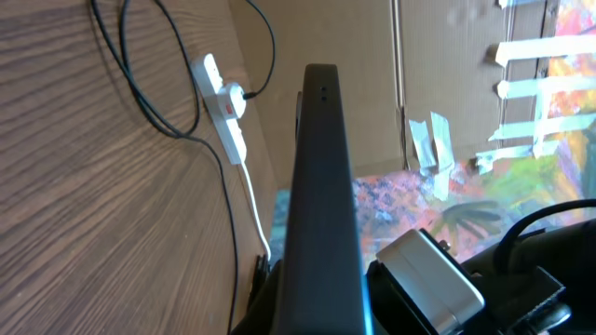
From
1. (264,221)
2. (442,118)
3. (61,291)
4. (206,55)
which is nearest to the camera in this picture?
(61,291)

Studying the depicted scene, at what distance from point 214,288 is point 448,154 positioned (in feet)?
2.97

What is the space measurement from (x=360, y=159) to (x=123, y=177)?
0.84 metres

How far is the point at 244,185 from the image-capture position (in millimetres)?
648

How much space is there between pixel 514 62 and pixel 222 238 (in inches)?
38.60

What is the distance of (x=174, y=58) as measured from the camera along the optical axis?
1.397ft

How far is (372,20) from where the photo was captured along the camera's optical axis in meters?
0.84

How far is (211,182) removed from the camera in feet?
1.58

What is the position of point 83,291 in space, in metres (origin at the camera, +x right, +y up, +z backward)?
(-0.155, -0.089, -0.215)

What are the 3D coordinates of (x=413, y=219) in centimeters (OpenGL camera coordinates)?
(44.0, -19.7, -116.3)

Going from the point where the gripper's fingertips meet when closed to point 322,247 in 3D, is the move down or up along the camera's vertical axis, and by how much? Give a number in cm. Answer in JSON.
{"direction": "up", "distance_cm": 1.7}

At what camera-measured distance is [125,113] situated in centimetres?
29.6

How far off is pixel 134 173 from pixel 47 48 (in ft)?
0.40

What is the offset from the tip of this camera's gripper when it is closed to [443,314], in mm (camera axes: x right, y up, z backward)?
(61, -27, -29)

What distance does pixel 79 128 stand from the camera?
0.773 ft

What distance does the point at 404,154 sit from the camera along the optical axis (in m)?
1.03

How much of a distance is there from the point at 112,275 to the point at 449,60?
97.3cm

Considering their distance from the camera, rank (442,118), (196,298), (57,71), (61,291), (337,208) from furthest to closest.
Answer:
(442,118) > (196,298) > (57,71) > (61,291) > (337,208)

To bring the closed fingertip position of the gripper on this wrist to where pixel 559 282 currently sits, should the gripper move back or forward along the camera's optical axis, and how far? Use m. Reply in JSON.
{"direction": "forward", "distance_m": 0.067}

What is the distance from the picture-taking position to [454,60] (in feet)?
2.93

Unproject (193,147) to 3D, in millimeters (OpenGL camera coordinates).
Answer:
(-153, 30, -439)

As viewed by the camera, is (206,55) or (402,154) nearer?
(206,55)

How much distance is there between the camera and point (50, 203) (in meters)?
0.20

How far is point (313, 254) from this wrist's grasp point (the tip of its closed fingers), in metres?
0.04

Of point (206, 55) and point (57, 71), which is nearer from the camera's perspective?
point (57, 71)

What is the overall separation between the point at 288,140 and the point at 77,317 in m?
0.81

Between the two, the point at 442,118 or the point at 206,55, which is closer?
the point at 206,55
